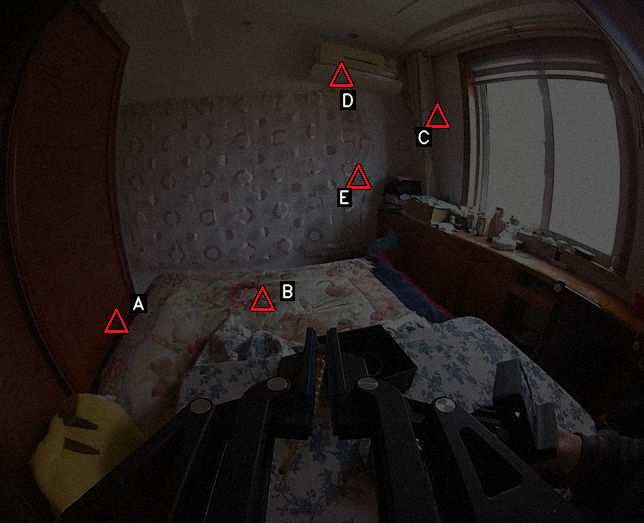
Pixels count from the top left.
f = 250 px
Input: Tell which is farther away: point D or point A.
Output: point D
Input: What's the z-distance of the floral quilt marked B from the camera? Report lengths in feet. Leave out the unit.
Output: 3.9
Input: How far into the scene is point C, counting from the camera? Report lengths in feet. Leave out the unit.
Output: 5.9
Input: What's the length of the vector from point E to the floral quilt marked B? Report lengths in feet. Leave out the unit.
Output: 5.0
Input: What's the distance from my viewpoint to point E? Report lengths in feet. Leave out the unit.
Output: 7.1
